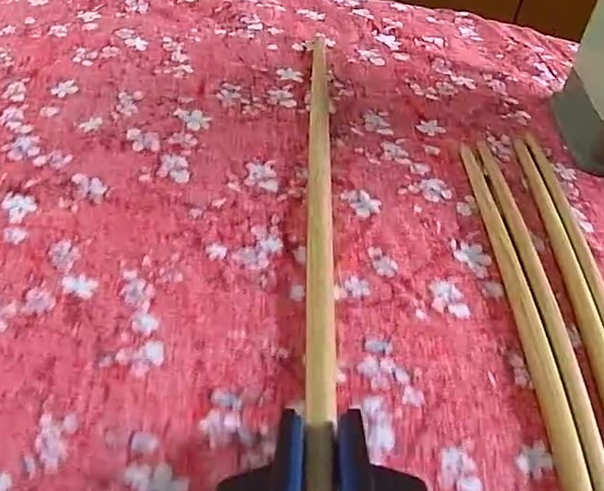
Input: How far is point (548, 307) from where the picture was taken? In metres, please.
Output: About 0.157 m
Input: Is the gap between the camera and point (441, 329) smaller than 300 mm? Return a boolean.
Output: True
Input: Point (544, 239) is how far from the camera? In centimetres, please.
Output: About 18.4 cm
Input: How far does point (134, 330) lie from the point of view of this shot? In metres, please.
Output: About 0.141 m
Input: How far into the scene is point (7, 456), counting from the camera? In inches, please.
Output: About 4.5 in
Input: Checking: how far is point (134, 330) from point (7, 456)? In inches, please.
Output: About 1.8 in
